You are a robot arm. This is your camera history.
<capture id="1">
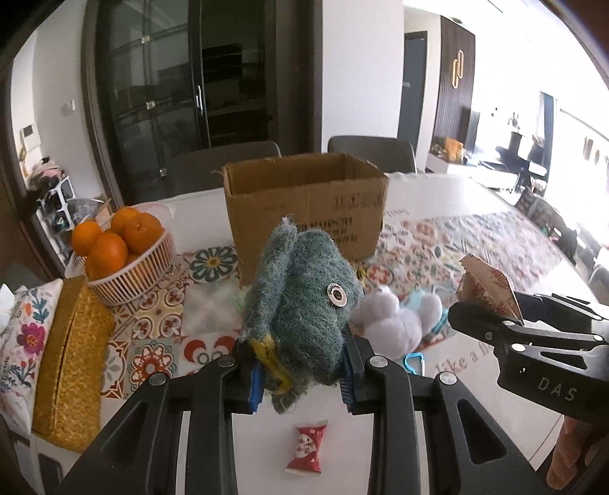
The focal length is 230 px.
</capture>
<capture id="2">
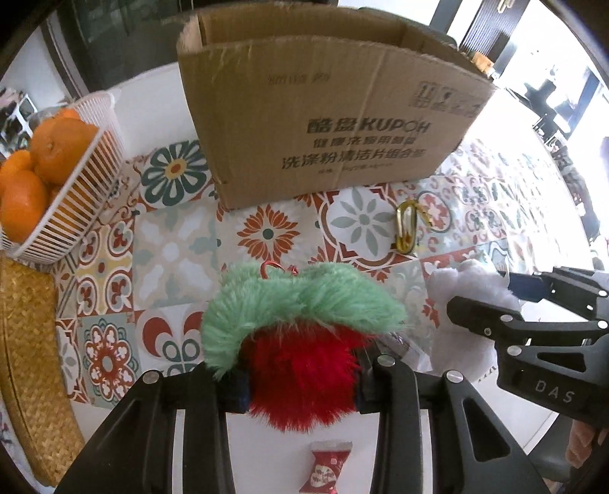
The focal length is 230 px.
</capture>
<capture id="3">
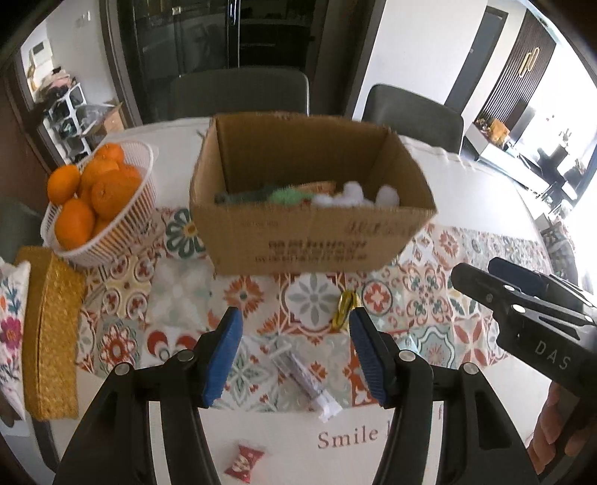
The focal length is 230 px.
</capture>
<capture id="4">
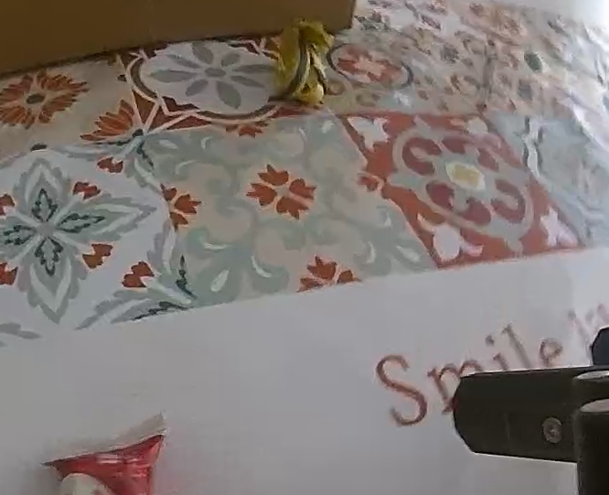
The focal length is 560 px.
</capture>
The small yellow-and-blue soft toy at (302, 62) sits 265 millimeters from the camera.
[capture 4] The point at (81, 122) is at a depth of 242 millimeters.
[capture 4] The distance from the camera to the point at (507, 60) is 383 millimeters.
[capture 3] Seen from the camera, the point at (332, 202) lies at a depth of 252 millimeters.
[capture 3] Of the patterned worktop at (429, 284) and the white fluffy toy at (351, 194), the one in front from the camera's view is the white fluffy toy.
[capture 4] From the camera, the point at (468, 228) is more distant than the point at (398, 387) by 61 millimeters.
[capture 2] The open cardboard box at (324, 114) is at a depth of 123 millimeters.
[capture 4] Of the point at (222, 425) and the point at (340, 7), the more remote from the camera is the point at (340, 7).
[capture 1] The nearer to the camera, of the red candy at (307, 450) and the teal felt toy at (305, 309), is the teal felt toy.
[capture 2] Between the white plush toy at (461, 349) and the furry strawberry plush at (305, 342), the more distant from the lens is the white plush toy.
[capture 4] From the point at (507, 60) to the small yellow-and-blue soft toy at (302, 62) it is 199 millimeters.
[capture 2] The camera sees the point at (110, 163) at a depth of 188 millimeters.
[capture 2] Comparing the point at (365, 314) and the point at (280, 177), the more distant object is the point at (280, 177).
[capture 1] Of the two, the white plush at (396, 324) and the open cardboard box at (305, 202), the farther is the open cardboard box.
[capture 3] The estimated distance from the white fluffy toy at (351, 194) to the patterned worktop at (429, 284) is 212 millimeters.
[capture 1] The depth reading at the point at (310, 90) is 1213 millimeters.
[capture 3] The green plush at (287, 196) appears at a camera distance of 252 millimeters.
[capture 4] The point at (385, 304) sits 197 millimeters from the camera.
